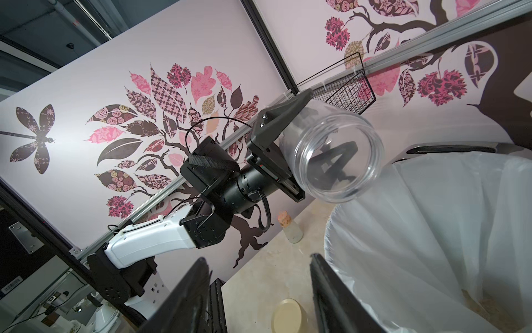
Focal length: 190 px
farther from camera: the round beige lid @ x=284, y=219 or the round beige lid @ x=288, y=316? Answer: The round beige lid @ x=284, y=219 is farther.
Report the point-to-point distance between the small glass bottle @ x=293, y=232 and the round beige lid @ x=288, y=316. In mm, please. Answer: approx 327 mm
